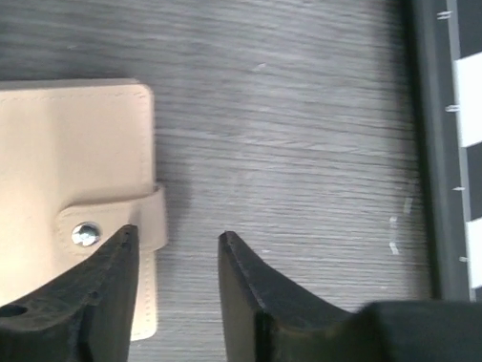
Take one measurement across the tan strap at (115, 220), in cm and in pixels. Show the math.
Actual size ≈ 4.0 cm
Edge pixels: (56, 226), (165, 216)
Apparent size = √((165 − 56)² + (226 − 216)²) = 109 px
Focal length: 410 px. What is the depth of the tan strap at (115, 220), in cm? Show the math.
Depth = focal length × actual size / apparent size = 410 × 4.0 / 109 = 15.0 cm
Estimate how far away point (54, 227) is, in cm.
15.0
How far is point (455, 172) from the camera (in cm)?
17.0
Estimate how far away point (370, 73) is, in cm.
17.4
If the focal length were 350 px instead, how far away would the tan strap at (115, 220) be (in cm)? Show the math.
Depth = focal length × actual size / apparent size = 350 × 4.0 / 109 = 12.8 cm
